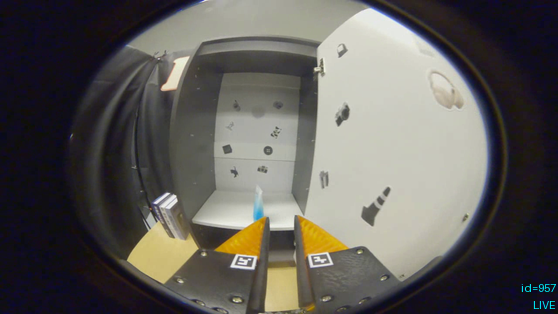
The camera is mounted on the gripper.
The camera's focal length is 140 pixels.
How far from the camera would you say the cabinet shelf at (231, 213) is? 0.398 m
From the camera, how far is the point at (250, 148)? 0.581 m
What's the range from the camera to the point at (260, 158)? 0.593 m
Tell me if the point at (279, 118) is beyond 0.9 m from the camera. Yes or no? no
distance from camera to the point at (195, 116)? 0.357 m
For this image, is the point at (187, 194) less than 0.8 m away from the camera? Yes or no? yes
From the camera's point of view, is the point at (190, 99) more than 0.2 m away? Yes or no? yes
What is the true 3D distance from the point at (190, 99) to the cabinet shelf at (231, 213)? 0.407 m
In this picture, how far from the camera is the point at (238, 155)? 0.579 m
